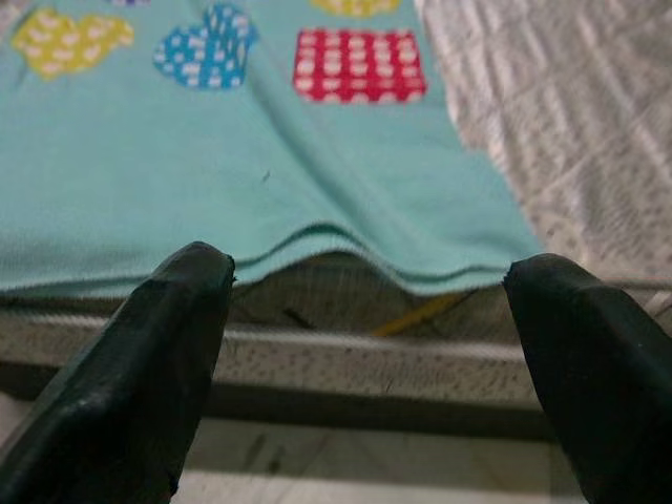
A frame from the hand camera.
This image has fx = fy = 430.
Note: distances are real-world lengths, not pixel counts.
Checking: how far is pixel [416, 185] from pixel [171, 380]?
Around 12.2 in.
How far is pixel [442, 329] from where the picture was taken?
That's 12.8 in.
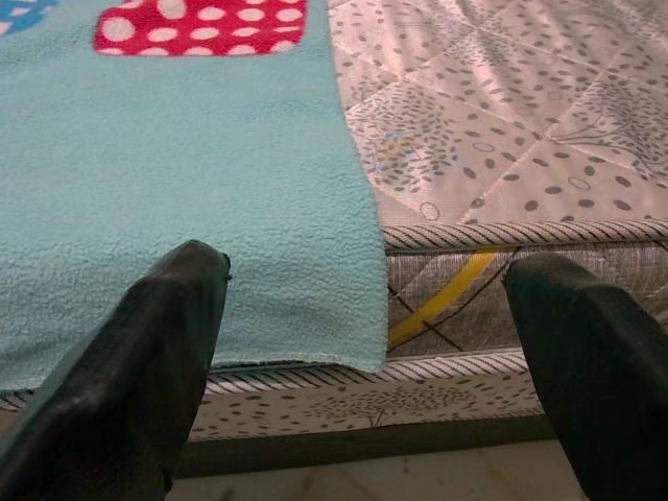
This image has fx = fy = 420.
Checking: how far is pixel [106, 160] from pixel [595, 453]?
Around 8.3 in.
How far is pixel [106, 160] from where the picture was taken?
That's 7.8 in.
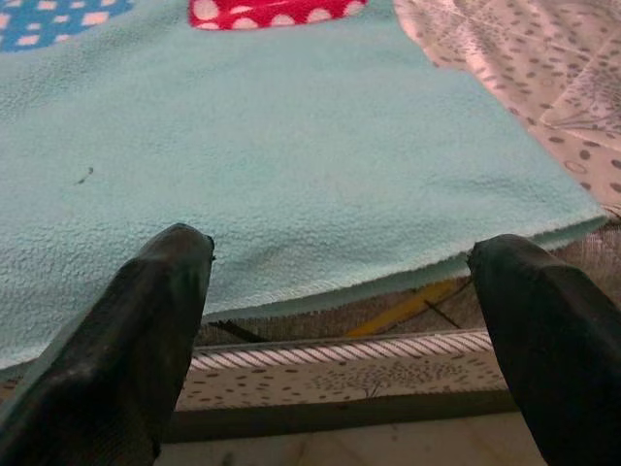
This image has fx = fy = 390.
Checking: how far is pixel [308, 37] from pixel [303, 141]?
Around 4.3 in.
How far is pixel [303, 141] from where the picture was taken?
That's 8.0 in.
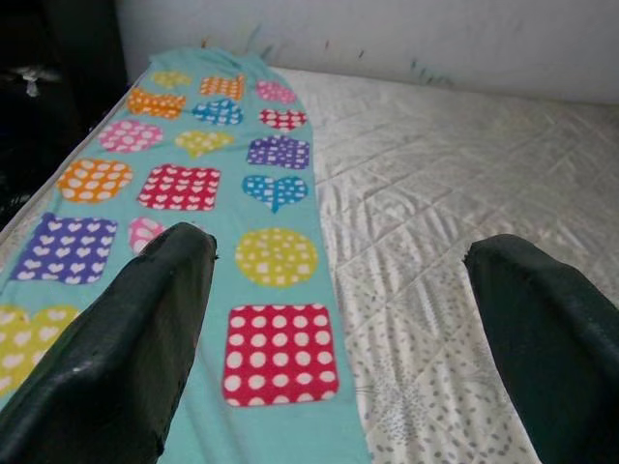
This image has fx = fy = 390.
Checking: how far is pixel [57, 85] from pixel [434, 312]?
Around 42.4 in.
How far is pixel [512, 133] from where the picture was taken?
That's 43.2 in.
